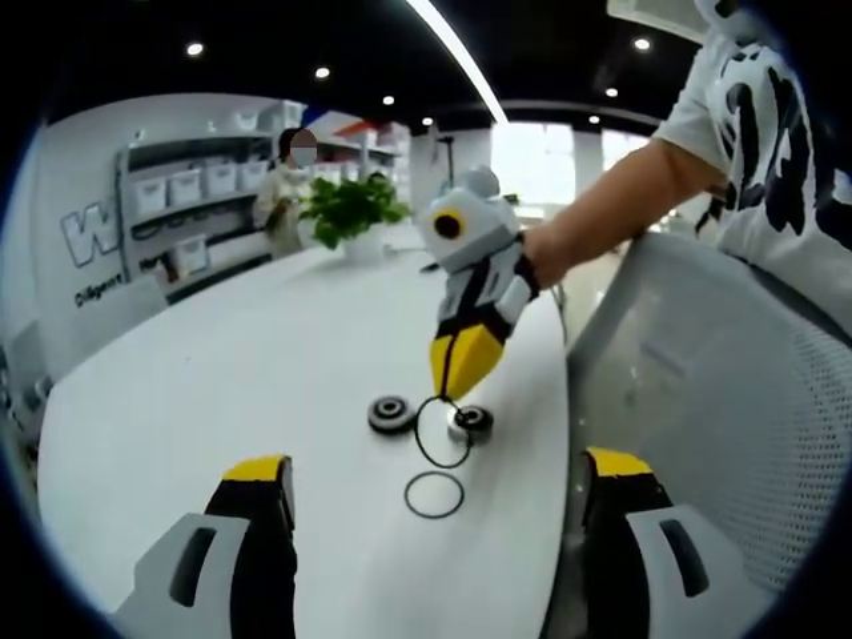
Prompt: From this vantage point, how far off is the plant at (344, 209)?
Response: 78.3 centimeters

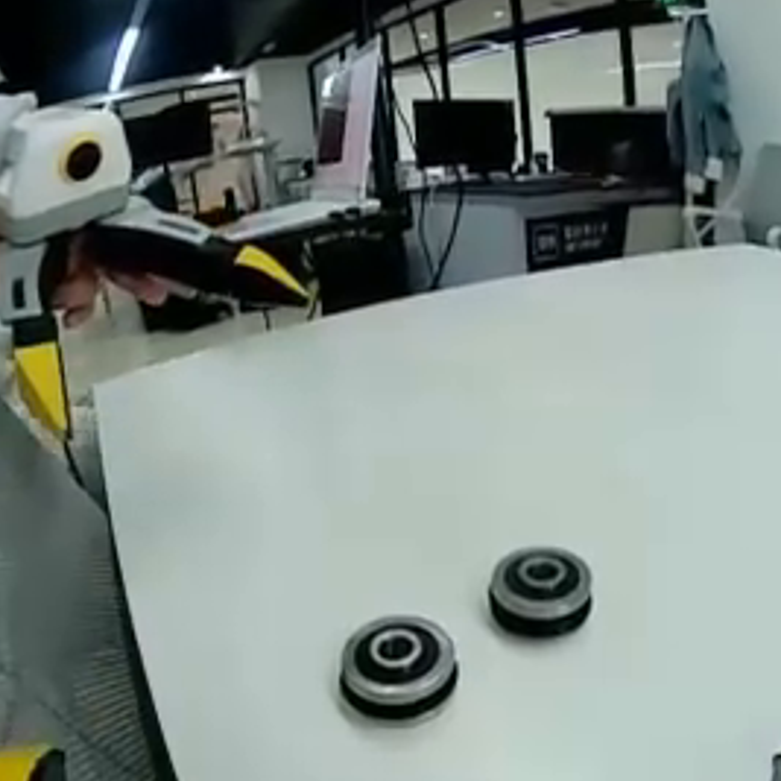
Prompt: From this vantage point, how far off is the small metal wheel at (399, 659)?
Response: 22.0 centimeters

